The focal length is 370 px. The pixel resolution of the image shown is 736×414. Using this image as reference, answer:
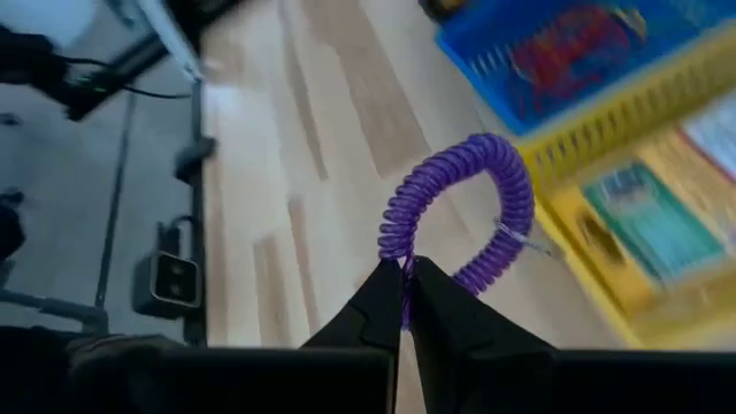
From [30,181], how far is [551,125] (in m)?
3.612

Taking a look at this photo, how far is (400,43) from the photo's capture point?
0.361 m

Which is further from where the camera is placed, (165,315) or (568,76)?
(165,315)

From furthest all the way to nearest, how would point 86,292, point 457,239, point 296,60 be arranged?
point 86,292
point 296,60
point 457,239

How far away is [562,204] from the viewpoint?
0.686 feet

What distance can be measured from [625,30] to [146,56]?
628mm

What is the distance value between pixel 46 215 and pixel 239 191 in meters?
2.814

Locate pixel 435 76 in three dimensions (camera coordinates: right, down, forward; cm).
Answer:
(5.8, -11.4, 32.4)

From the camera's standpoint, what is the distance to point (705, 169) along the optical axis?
18.5 cm

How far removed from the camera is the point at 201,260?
35.4 cm

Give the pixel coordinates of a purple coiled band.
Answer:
(460, 207)

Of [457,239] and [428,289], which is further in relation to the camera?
[457,239]

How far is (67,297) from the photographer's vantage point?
75.40 inches

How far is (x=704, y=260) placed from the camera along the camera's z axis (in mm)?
171

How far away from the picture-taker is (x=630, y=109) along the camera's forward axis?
193 mm

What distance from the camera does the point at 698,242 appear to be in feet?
0.572

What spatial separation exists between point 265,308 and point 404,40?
27.6 cm

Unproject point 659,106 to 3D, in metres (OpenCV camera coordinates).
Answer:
(0.153, -0.053, 0.195)
